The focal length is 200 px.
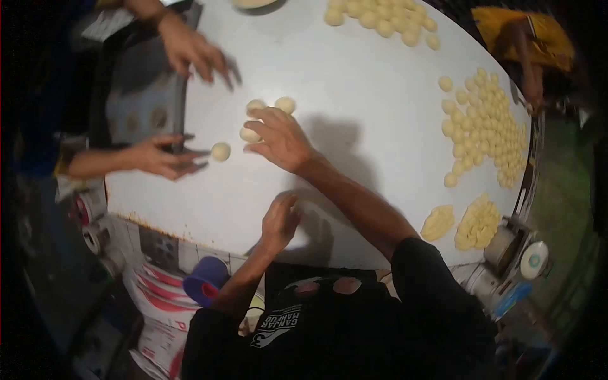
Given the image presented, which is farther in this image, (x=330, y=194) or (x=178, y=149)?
(x=178, y=149)

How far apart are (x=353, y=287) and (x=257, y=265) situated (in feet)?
0.73

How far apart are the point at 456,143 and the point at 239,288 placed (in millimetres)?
745

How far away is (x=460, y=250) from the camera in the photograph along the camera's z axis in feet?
2.13

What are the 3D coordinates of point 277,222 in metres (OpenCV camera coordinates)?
(-0.071, 0.078, 0.420)

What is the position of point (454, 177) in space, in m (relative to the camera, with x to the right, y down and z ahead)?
(0.484, -0.034, 0.521)

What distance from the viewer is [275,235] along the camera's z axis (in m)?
0.42

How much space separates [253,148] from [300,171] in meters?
0.11

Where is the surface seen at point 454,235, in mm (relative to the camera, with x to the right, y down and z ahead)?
(596, 200, 624)

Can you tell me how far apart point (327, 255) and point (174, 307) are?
1.14 meters

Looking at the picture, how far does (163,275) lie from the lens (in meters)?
1.23

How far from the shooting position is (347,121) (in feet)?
1.55

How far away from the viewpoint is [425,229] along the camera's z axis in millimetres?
575

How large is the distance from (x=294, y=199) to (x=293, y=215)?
1.43 inches

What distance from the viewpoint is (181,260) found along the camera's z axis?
1.36 meters

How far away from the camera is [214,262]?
1405mm

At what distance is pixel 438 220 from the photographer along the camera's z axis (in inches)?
22.03

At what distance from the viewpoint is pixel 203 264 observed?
134.7 cm

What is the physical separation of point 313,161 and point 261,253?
252mm
